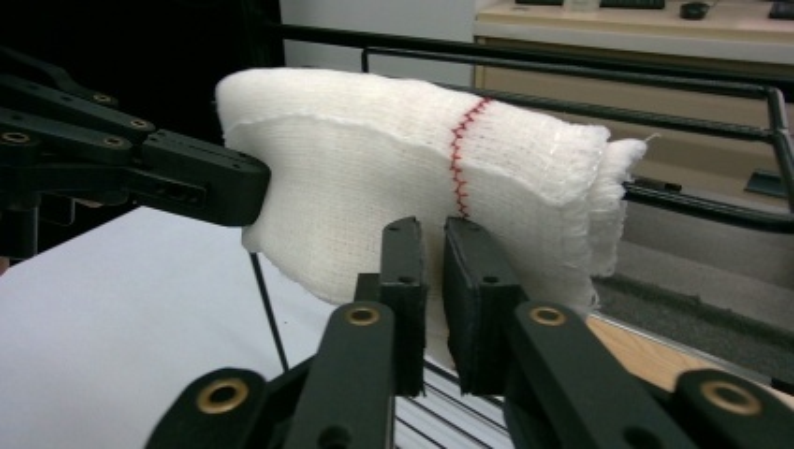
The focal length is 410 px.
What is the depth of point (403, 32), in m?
1.375
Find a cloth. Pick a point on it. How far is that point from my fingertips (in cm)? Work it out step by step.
Where the fingertips would meet: pixel (428, 247), depth ~ 11.2 cm
Cloth: pixel (384, 150), depth ~ 12.4 cm
Forward = object depth - fingertip depth = 12.4 - 11.2 = 1.2 cm
Right of the fingertips ~ -1.2 cm
Down from the fingertips ~ -2.9 cm
Straight-line distance = sqrt(forward**2 + right**2 + down**2) = sqrt(1.2**2 + (-1.2)**2 + (-2.9)**2) = 3.4 cm
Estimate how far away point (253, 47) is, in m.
1.382
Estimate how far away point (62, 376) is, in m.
0.364
